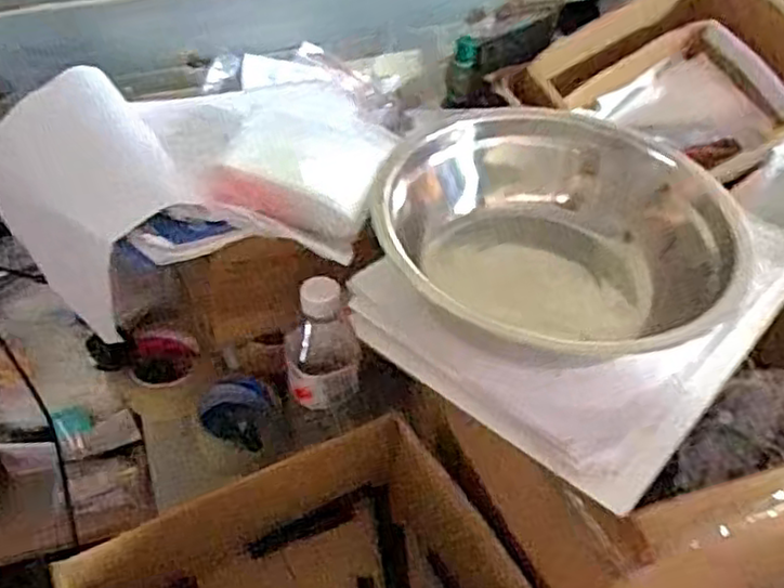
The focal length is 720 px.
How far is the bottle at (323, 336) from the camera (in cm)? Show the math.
Edge pixels: (323, 276), (323, 411)
Physical span ~ 11.9 cm
Apparent span = 411 - 276 = 135 px
Depth = focal length * physical span / apparent span = 720 * 11.9 / 135 = 63.5 cm
